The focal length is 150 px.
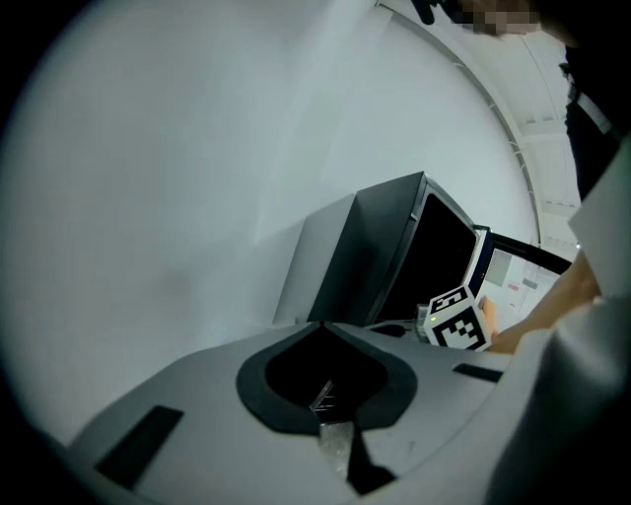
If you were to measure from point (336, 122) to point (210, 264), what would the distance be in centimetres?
72.4

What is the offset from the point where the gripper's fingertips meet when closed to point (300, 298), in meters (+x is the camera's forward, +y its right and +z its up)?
(0.572, -0.093, -0.177)

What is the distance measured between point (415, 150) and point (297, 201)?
681 mm

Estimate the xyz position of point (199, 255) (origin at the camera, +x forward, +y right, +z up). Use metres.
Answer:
(0.474, -0.446, -0.023)

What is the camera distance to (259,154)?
1.454 ft

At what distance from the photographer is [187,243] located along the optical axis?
0.452 meters

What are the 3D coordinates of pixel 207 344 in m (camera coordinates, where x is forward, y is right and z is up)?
(0.559, -0.544, -0.468)

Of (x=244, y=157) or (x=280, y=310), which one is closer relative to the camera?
(x=244, y=157)

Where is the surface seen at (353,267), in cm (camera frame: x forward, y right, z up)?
(45.8, 11.0, -5.7)

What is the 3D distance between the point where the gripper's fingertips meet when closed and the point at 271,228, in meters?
0.458

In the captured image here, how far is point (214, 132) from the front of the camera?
0.381 metres

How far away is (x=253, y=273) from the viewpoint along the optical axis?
53.6 cm

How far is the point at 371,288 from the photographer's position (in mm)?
345

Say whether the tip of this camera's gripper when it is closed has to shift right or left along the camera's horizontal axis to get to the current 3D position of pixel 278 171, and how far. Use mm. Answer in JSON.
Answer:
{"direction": "left", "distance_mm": 145}

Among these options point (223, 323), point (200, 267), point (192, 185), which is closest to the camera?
point (192, 185)

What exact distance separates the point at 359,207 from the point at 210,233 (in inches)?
21.98

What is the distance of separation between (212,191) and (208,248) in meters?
0.203

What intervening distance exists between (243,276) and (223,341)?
0.374 metres

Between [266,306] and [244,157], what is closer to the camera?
[244,157]

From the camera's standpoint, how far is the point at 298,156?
47.2 centimetres

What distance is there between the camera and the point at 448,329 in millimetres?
116

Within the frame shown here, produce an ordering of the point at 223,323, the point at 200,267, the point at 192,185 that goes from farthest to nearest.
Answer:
the point at 223,323
the point at 200,267
the point at 192,185

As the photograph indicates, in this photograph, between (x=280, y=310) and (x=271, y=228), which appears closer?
(x=271, y=228)

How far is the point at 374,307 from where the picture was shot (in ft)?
1.061

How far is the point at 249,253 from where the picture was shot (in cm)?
51.7

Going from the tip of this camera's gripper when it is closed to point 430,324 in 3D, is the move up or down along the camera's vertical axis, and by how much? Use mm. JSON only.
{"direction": "down", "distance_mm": 27}

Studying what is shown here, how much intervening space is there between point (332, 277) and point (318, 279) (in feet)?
0.369
